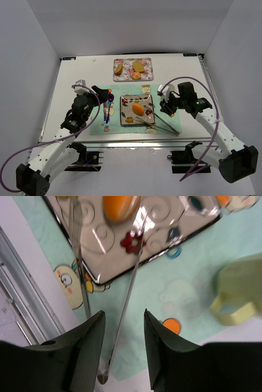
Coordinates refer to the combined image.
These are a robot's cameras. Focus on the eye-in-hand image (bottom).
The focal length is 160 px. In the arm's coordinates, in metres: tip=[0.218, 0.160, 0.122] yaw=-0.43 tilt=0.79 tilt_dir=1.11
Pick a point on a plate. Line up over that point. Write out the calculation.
Plate: at (110, 247)
Where the gripper would land: (125, 300)
Gap right in the image ~ -0.022 m
Gap up in the image ~ 0.081 m
Image right, in the arm's axes = (cos(yaw), sin(yaw)) = (cos(-0.43), sin(-0.43)) = (0.909, -0.417)
Image up, in the arm's axes = (-sin(yaw), cos(yaw)) = (0.417, 0.909)
Move = gap right * image right + gap up * image up = -0.022 * (0.909, -0.417) + 0.081 * (0.417, 0.909) = (0.014, 0.083) m
Goal = tip + move = (0.218, 0.160) + (0.014, 0.083) = (0.232, 0.243) m
Length of the move = sqrt(0.014**2 + 0.083**2) = 0.084 m
Lined up before moving (within 0.02 m)? 0.084 >= 0.02, so no
